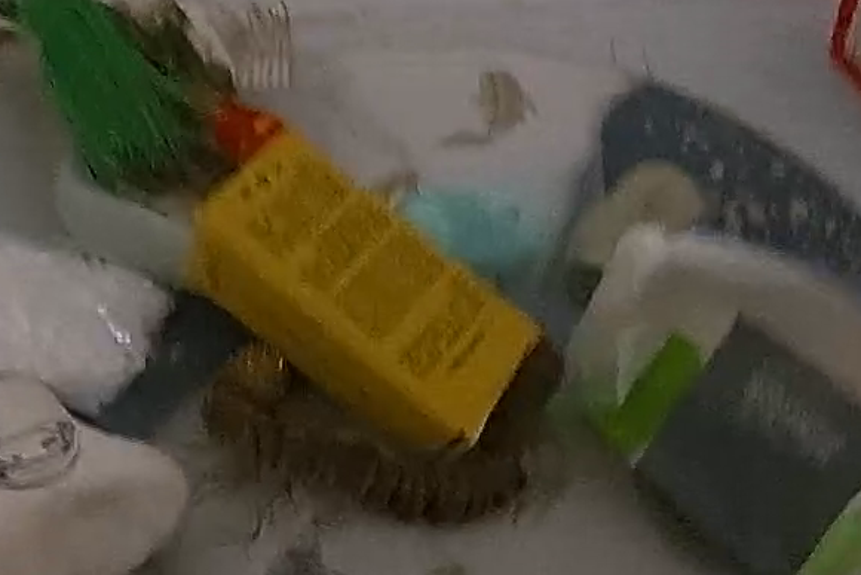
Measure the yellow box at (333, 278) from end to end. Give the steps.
Real span ≈ 7.3 cm
Edge pixels: (219, 188), (493, 406)
Span in the image = sqrt((493 - 219)^2 + (406 - 188)^2) = 350 px
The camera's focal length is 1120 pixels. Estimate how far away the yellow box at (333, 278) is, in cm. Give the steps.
Distance from the camera = focal length * real span / span in the image = 1120 * 7.3 / 350 = 23.4 cm
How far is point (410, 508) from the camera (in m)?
0.237
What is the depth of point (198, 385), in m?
0.261
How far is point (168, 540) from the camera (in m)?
0.230
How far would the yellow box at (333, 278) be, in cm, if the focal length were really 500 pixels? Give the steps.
Distance from the camera = focal length * real span / span in the image = 500 * 7.3 / 350 = 10.4 cm
